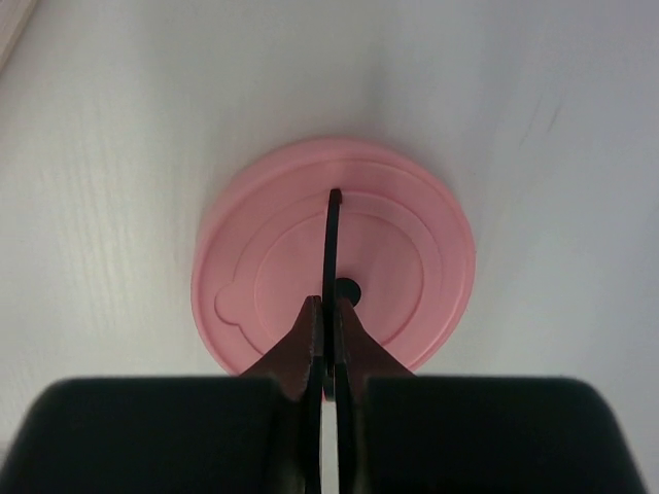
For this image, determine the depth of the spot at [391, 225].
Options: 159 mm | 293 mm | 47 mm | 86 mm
159 mm
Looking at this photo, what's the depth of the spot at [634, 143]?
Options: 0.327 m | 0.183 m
0.183 m
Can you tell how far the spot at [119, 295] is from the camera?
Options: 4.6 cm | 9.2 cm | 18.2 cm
18.2 cm
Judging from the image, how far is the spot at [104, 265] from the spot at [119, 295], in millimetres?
16 mm.
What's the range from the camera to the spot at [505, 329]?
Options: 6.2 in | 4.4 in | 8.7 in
8.7 in
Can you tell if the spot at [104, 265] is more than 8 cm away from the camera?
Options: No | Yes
Yes
